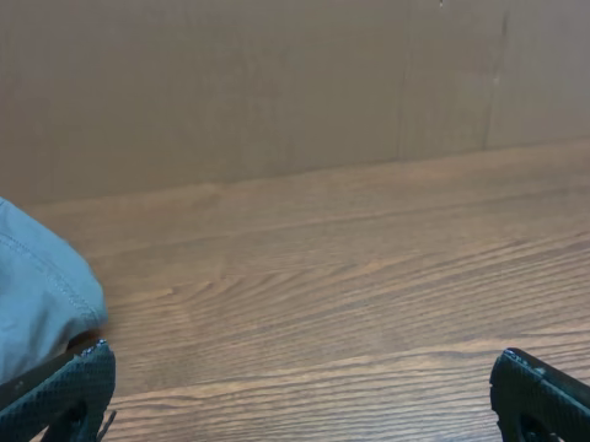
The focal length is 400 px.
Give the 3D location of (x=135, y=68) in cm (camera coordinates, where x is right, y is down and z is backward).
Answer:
(-20.4, -19.6, -51.6)

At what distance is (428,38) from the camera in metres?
0.540

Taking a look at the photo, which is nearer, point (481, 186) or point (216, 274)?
point (216, 274)

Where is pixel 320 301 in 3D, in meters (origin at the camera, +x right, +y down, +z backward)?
(0.023, 0.072, -0.359)

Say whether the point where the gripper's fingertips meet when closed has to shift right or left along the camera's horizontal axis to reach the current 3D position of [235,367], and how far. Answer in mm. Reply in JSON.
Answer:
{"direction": "left", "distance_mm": 47}

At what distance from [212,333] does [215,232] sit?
167 millimetres

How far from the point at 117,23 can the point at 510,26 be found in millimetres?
521

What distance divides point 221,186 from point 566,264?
1.451 ft

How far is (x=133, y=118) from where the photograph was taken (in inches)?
21.59

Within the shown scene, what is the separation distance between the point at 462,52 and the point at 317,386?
0.500 meters

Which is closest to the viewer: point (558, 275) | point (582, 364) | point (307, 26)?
point (582, 364)

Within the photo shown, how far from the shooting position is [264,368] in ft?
0.982

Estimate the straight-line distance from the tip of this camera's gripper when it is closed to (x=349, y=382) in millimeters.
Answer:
208

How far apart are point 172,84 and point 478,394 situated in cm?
49.2

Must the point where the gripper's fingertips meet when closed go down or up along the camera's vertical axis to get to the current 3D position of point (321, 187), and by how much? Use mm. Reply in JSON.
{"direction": "up", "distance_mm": 82}

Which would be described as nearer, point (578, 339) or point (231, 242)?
point (578, 339)

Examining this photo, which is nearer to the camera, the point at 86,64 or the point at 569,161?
the point at 86,64

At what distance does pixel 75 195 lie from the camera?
600 mm

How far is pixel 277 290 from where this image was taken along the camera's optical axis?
379mm

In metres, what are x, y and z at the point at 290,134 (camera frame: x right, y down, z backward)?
(-0.006, -0.127, -0.586)

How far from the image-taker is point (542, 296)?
0.338 metres

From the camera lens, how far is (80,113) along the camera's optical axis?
0.538 metres

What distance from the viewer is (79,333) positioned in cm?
31.4

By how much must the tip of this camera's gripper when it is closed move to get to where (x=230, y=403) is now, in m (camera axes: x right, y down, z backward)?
(-0.046, 0.093, -0.182)

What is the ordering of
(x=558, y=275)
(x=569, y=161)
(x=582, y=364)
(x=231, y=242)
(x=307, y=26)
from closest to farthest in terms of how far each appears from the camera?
(x=582, y=364) < (x=558, y=275) < (x=231, y=242) < (x=307, y=26) < (x=569, y=161)

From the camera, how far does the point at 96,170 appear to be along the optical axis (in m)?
0.582

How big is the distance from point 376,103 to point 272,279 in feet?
1.069
